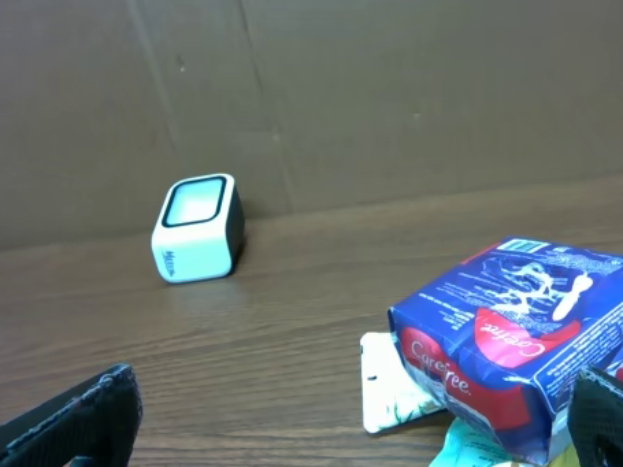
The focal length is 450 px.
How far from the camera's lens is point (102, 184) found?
27.91 inches

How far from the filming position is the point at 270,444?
0.309 m

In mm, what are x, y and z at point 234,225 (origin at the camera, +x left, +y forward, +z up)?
(94, 567, 11)

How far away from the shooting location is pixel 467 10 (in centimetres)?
50.7

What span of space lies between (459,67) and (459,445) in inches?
17.70

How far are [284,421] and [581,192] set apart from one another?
17.83 inches

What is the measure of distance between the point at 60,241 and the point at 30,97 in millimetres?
231

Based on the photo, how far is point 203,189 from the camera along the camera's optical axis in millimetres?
577

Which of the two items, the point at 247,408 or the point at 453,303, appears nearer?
the point at 453,303

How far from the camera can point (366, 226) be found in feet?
1.889

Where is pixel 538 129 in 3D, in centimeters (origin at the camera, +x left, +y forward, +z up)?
(-29.7, 55.1, 13.6)

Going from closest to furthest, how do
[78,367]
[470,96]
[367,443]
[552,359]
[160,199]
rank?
[552,359]
[367,443]
[78,367]
[470,96]
[160,199]

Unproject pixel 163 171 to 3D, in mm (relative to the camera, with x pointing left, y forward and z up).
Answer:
(218, 680, 92)

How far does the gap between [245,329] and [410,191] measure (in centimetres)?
31.5

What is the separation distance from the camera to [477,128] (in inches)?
22.25

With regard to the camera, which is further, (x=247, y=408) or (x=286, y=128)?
(x=286, y=128)

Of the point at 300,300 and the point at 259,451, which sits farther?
the point at 300,300

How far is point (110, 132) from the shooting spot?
2.188 feet

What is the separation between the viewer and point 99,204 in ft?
2.384

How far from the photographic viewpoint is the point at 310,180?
0.642 metres

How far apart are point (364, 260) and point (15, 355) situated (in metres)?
0.376

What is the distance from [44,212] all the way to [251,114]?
39.4cm

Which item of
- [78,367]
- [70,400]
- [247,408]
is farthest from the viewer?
[78,367]
